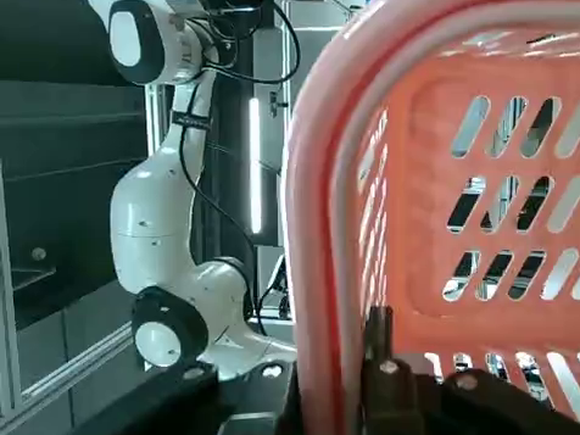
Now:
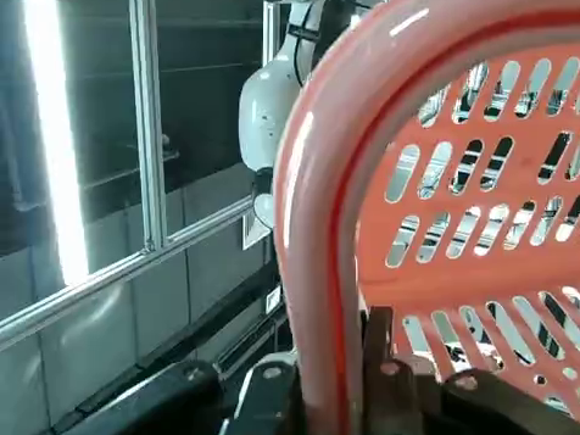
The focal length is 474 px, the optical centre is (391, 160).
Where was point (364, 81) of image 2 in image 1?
moved
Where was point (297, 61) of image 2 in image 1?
[184, 153]
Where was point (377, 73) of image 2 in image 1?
moved
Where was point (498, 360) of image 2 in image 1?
out of view
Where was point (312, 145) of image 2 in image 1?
moved
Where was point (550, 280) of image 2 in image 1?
out of view
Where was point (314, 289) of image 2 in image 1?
moved
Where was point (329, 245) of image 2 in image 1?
moved
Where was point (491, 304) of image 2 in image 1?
out of view
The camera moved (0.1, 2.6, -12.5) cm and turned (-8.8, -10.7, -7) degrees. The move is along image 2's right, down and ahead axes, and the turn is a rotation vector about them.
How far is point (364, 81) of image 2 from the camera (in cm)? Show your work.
Same point in image 1: it moved, so can't triangulate
Estimated depth ≈ 8.2 cm
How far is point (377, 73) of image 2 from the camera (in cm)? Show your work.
Same point in image 1: it moved, so can't triangulate
Estimated depth ≈ 8.2 cm
